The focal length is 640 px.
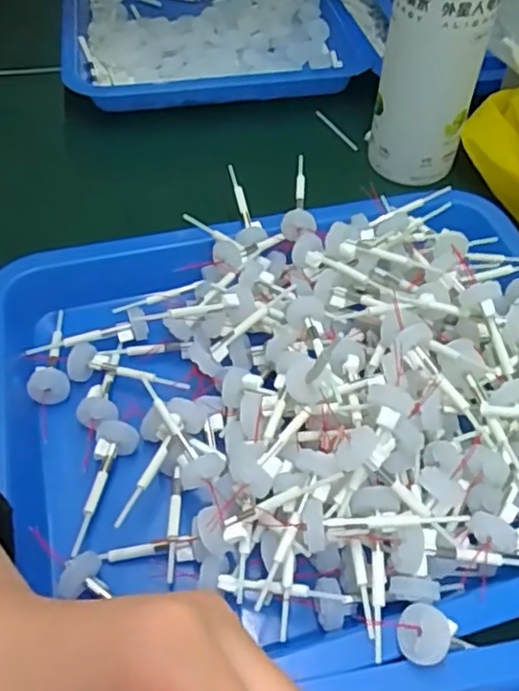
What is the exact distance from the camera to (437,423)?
306mm

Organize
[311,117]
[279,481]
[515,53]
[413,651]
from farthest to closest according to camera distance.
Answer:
[311,117] > [515,53] > [279,481] > [413,651]

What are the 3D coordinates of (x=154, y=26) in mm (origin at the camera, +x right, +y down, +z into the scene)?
(-102, -312, 620)

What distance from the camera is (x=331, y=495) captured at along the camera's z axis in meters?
0.283

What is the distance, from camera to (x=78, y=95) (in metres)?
0.522

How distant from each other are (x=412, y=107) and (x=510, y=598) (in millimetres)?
325

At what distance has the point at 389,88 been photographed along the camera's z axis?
0.455 meters

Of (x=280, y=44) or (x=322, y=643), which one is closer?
(x=322, y=643)

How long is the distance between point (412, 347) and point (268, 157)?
281mm

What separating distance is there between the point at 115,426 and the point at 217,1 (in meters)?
0.533

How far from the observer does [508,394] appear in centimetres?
29.5

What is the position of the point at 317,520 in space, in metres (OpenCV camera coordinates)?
(0.024, 0.072, 0.268)

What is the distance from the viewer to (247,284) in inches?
14.20

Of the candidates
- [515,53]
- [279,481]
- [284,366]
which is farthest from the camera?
[515,53]

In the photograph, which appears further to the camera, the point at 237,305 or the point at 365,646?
the point at 237,305

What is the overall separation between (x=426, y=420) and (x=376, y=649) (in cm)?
10.3

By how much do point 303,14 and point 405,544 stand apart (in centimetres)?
54.6

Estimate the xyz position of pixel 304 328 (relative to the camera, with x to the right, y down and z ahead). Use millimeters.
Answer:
(25, -9, 347)

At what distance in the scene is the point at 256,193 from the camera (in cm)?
54.6

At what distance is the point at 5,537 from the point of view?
248 mm

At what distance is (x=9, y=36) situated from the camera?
2.980 ft

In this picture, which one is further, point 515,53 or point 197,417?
point 515,53

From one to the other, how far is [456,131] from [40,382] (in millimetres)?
336
